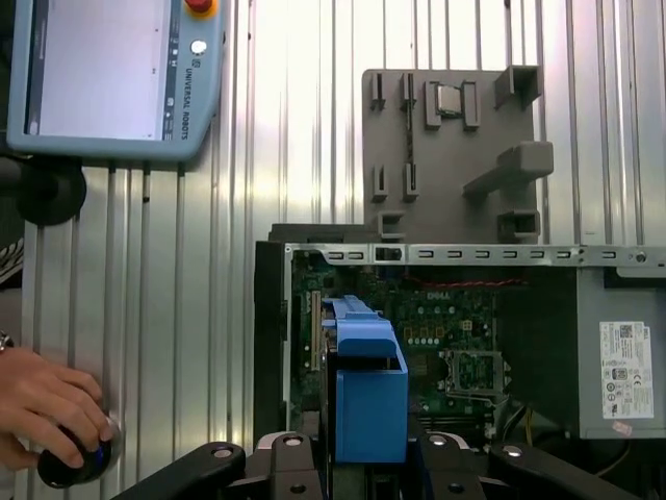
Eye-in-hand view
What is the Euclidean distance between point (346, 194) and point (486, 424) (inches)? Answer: 12.0 in.
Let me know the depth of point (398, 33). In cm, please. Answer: 50.8 cm.
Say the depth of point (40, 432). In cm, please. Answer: 38.8 cm.
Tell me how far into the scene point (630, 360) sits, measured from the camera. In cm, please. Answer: 33.2 cm.
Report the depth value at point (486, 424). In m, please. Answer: 0.452 m.
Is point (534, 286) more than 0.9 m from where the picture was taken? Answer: Nope.
